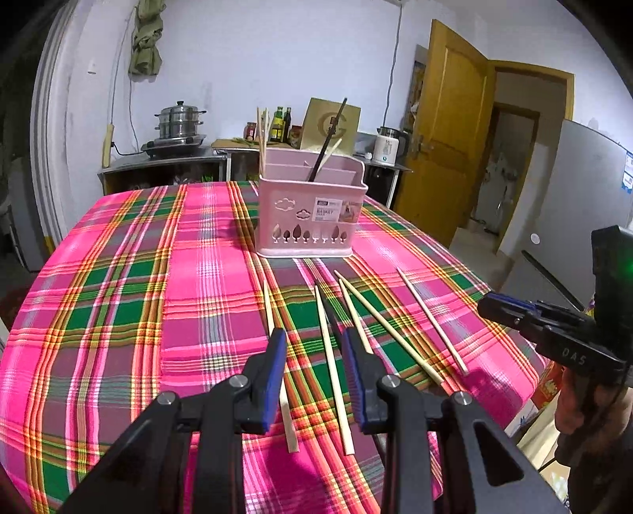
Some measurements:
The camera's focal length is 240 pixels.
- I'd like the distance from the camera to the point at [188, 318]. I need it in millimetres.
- Around 223mm
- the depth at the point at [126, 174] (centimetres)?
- Around 100.8cm
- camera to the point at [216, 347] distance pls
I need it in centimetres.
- Around 20.3cm
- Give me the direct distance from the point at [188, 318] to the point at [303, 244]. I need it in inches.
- Around 7.3in
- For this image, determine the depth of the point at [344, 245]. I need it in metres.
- Around 0.363m
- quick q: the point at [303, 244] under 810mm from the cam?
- Yes
